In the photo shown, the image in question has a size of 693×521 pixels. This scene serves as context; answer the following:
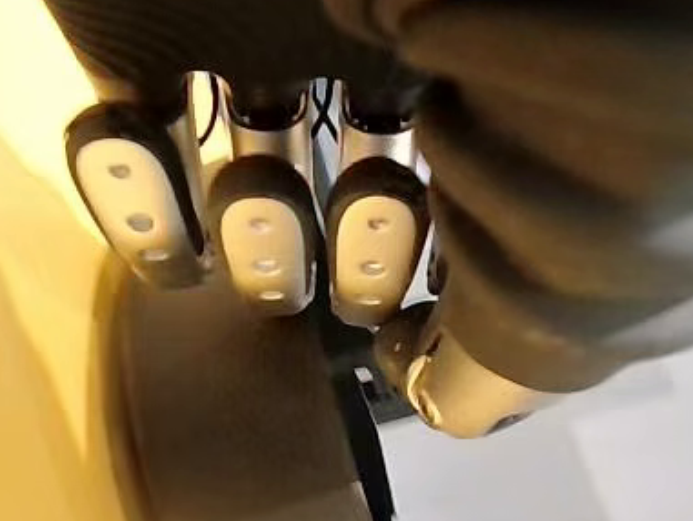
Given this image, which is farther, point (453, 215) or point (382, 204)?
point (382, 204)

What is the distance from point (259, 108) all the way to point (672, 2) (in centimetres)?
6.8

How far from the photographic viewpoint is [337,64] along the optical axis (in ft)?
0.26

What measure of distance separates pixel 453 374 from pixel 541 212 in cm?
3.6

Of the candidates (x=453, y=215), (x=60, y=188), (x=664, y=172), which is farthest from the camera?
(x=60, y=188)

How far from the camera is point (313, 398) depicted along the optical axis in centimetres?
14.5

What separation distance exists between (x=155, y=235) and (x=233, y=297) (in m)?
0.06

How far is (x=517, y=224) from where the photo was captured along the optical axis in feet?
0.20

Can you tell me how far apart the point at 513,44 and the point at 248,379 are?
121mm

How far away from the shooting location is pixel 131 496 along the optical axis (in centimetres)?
15.4

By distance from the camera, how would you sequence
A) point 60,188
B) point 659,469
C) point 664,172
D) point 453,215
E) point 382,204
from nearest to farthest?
point 664,172 < point 453,215 < point 382,204 < point 60,188 < point 659,469

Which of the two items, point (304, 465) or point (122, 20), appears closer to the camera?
point (122, 20)

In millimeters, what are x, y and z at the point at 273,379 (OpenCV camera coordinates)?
(-20, 33, 149)

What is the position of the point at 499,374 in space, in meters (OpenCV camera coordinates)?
(0.021, 0.016, 0.076)

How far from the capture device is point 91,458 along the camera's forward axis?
107mm

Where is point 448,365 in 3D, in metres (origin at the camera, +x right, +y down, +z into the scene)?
(0.016, 0.017, 0.086)

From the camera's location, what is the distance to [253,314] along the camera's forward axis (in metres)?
0.14

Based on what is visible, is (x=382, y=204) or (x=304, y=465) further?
(x=304, y=465)

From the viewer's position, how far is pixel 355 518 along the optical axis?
14.0 cm

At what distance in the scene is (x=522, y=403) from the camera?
80mm

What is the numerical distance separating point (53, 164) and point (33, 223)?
0.02 metres

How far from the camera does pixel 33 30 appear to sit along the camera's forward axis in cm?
13.7

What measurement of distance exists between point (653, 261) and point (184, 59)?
0.06m
